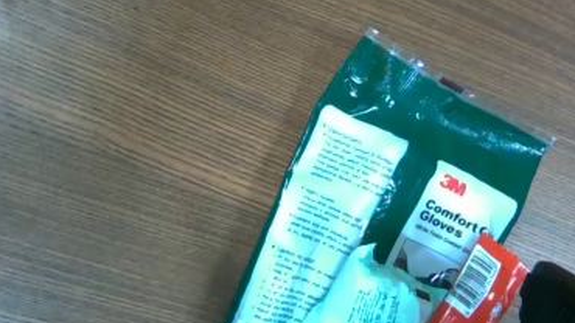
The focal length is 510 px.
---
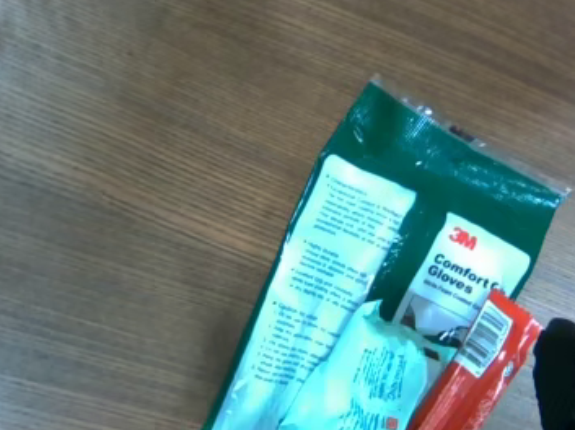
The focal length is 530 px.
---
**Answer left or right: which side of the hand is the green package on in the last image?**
right

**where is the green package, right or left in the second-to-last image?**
right

